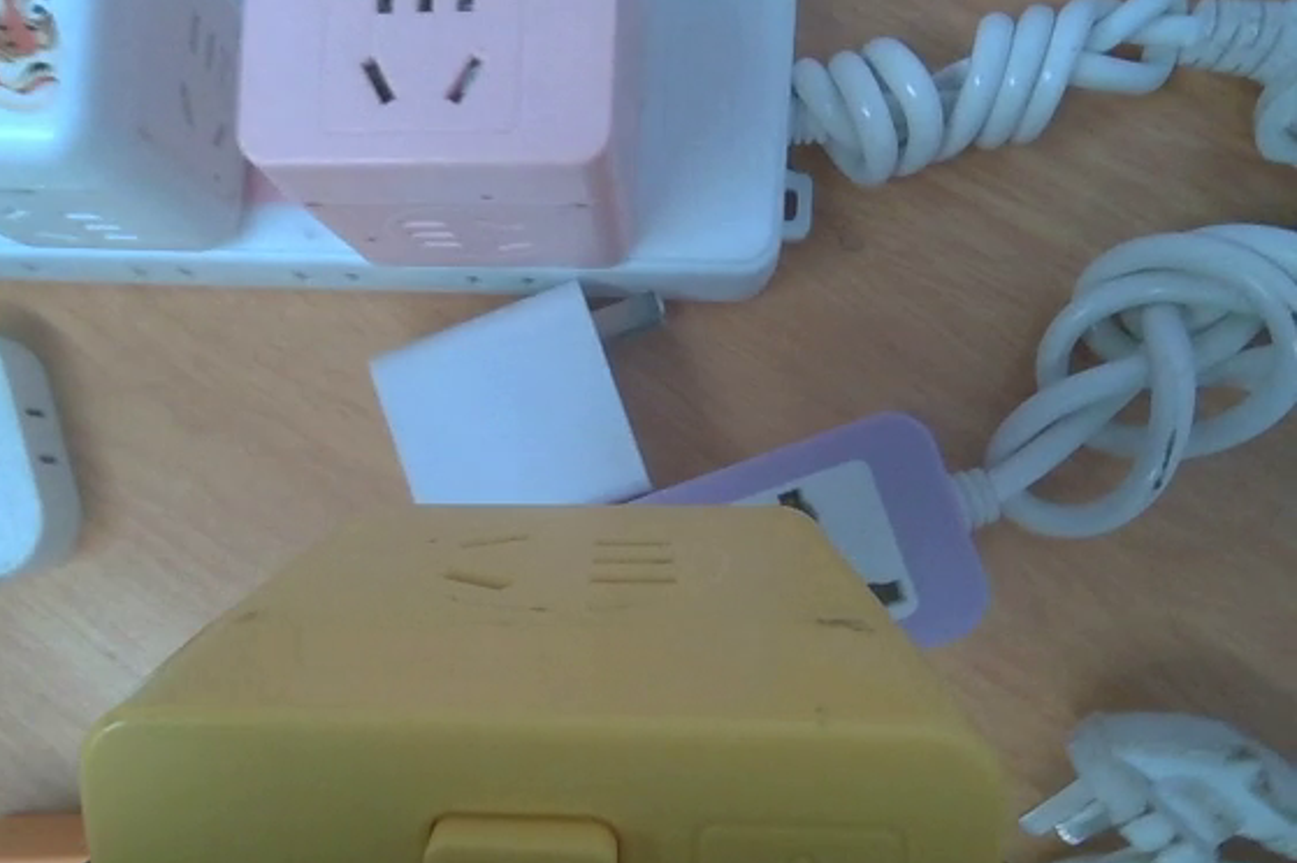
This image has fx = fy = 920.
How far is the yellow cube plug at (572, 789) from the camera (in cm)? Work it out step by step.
Real size ≈ 5.7 cm
Edges: (82, 789), (1003, 789)
Apparent size = 1003 − 82 = 921 px
Depth = focal length × real size ÷ apparent size = 920 × 5.7 ÷ 921 = 5.7 cm
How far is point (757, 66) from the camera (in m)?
0.19
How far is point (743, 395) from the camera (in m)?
0.22
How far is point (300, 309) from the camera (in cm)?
23.3
